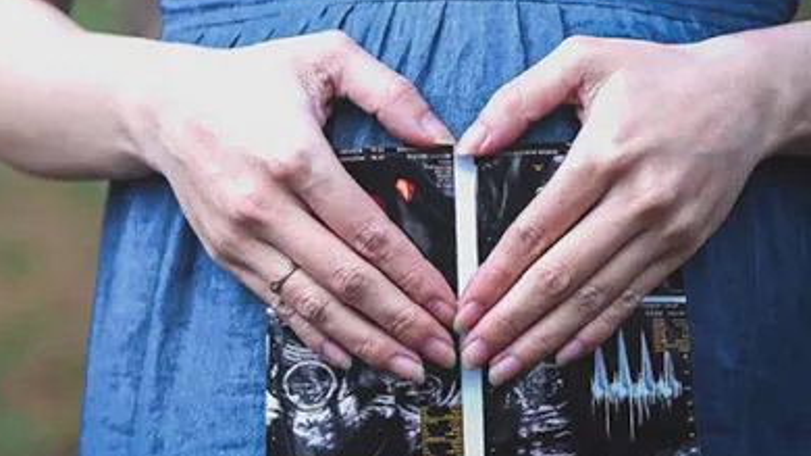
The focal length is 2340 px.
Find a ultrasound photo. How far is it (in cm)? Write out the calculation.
Location: (483, 415)
Opposite edges: (267, 332), (687, 377)
Apparent size = sqrt((687 - 267)^2 + (377 - 332)^2) = 422 px
True size: about 16.5 cm
Distance = focal length * true size / apparent size = 2340 * 16.5 / 422 = 91.5 cm
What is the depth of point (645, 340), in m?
0.913
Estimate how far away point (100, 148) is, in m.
0.992
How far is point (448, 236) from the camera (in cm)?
91.0
